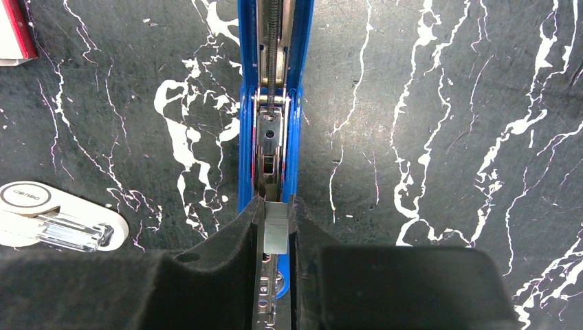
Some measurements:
How far is the red-and-white cardboard box at (17,49) beyond where the jaws currently end, along the gripper axis (centimetres)?
Answer:
4.4 centimetres
What lateral offset separates the red-and-white cardboard box at (17,49) from the gripper's fingertips (centimetres)?
Answer:
Left: 11.4 centimetres
